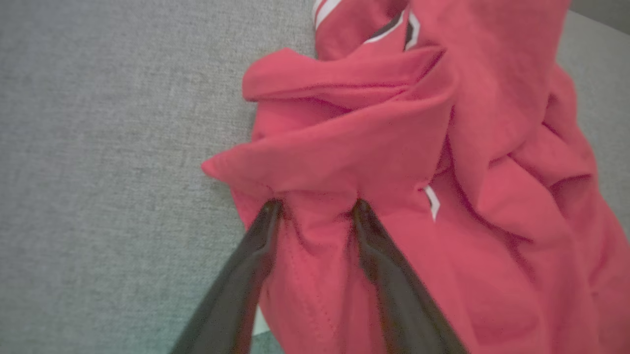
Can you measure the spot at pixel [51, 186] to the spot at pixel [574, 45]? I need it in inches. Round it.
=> roughly 13 in
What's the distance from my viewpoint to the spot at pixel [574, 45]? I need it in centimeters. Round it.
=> roughly 17 cm
